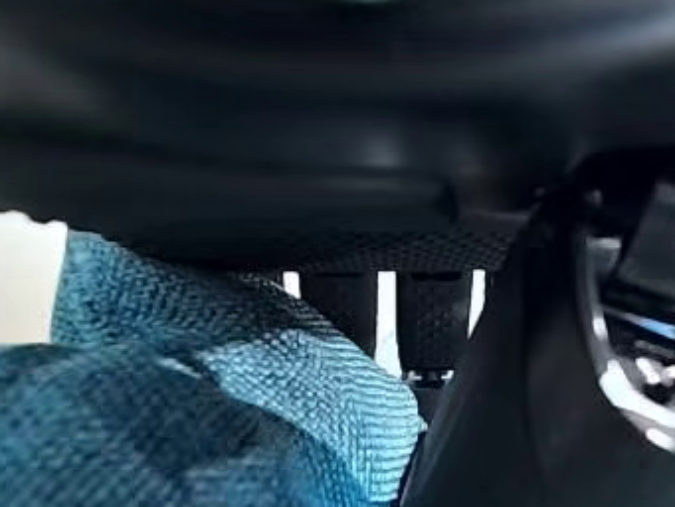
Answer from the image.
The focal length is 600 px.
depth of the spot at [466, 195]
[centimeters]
6.3
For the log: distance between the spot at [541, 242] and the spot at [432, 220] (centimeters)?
1.4
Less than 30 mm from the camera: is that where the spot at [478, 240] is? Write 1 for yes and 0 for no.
0
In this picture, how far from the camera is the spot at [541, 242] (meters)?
0.058
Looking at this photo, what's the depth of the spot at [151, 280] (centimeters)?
8.8
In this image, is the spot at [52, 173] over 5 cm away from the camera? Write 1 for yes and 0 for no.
1
